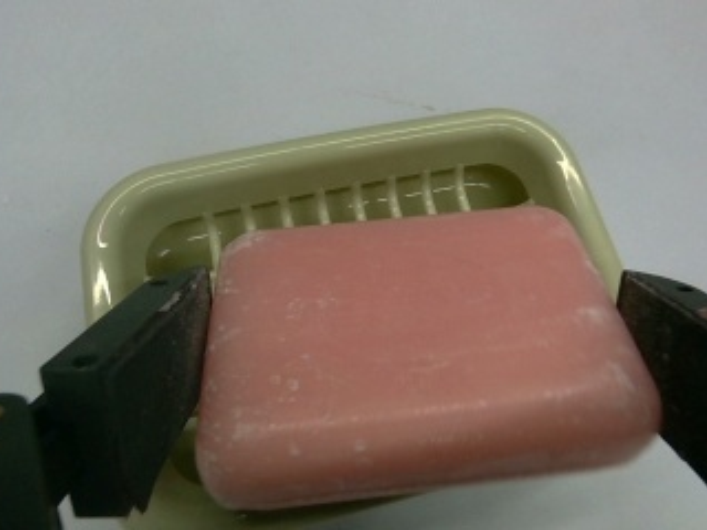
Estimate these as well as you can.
Determine whether pixel 500,292 is positioned farther from the camera than pixel 270,195. Yes or no? Answer: No
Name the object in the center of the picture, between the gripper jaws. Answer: It is a pink bar of soap.
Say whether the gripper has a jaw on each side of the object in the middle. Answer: Yes, one on each side.
Can you measure the cream ribbed soap dish @ 339,166 to pixel 347,422 (cm)? Digits only. Answer: 7.4
What's the distance from my viewpoint to the cream ribbed soap dish @ 339,166 (cm)? Digits only. Answer: 12.2
Between pixel 292,495 and pixel 674,202, which is nearer the lens? Answer: pixel 292,495
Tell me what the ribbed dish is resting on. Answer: A pale, plain surface.
